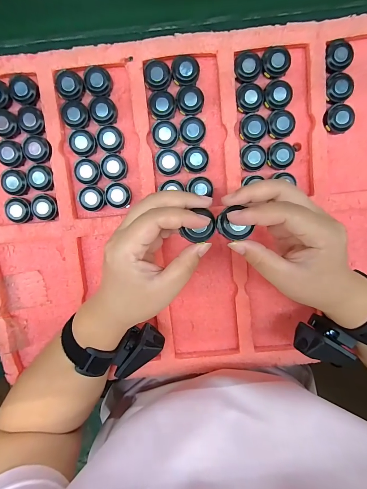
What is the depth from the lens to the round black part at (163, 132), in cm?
29.9
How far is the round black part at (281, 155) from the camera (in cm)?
30.3
